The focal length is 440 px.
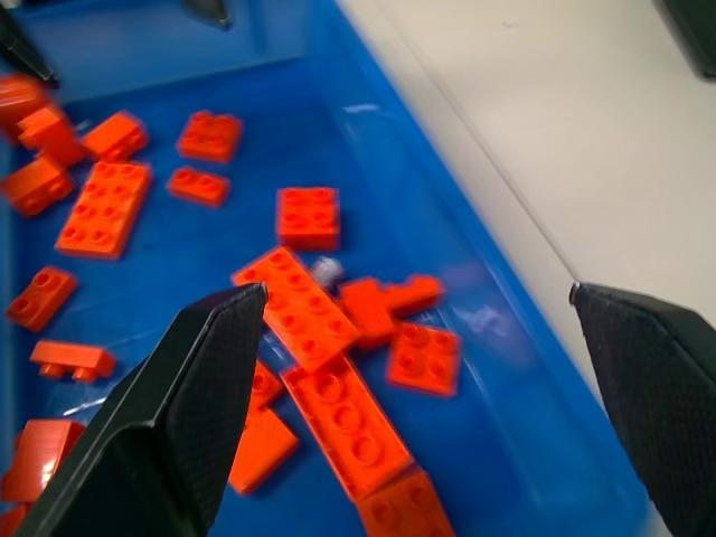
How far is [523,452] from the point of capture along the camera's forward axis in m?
0.193

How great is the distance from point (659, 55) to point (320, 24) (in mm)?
313

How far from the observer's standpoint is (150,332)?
224mm

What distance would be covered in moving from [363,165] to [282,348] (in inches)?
5.21

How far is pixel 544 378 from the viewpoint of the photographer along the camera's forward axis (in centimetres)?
16.7

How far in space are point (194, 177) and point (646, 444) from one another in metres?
0.259

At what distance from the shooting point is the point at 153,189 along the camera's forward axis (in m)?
0.272

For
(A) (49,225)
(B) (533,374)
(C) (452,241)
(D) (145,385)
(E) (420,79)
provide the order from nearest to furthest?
(D) (145,385), (B) (533,374), (C) (452,241), (A) (49,225), (E) (420,79)

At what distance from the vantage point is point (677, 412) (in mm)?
67

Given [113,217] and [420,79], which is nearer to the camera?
[113,217]

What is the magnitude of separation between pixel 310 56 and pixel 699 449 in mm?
331

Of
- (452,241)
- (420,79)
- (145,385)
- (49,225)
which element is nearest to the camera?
(145,385)

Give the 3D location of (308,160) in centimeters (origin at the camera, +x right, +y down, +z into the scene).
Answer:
(-3.0, -7.1, 29.2)

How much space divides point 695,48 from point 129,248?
18.35 inches

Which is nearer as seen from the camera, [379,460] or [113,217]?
[379,460]

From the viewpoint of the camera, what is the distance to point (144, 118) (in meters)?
0.298

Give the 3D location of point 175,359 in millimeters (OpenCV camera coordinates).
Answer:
(-27, 14, 65)

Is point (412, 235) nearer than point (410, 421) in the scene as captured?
No

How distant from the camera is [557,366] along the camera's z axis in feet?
0.530

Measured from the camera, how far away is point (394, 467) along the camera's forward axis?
0.185 meters

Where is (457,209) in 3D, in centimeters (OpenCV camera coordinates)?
(4.6, -2.6, 19.8)

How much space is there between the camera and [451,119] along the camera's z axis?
13.18 inches

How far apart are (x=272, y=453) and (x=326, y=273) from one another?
0.092 metres
